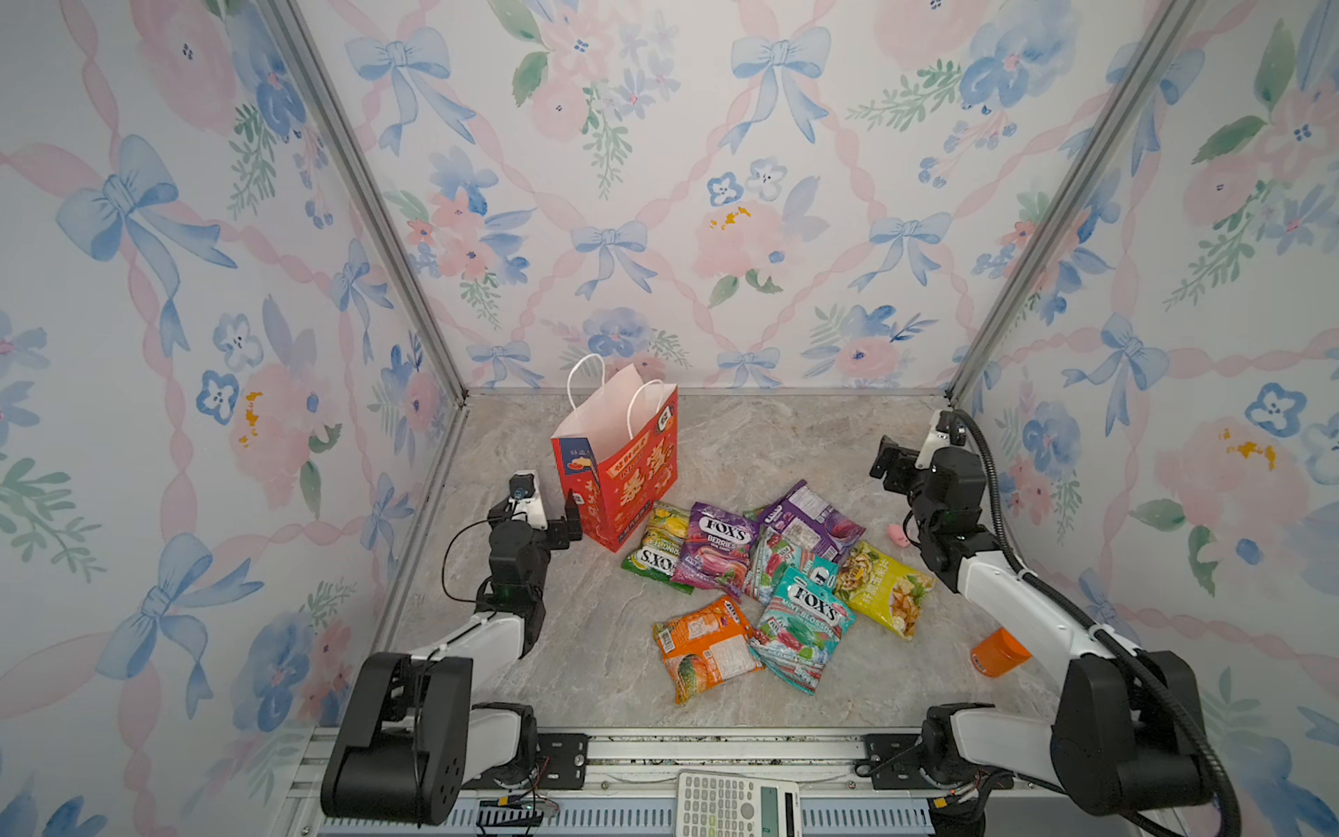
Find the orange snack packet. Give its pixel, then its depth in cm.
(703, 646), 83.3 cm
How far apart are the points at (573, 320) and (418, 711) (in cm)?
82.2
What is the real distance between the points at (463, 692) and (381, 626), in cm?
59.6
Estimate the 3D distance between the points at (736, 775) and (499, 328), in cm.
95.0
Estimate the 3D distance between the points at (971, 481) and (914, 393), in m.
0.678
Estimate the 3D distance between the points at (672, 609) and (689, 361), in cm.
57.1
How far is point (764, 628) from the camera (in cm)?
84.3
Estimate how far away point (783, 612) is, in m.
0.857
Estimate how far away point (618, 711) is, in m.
0.802
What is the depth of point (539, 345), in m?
1.172
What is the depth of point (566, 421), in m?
0.819
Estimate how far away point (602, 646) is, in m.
0.863
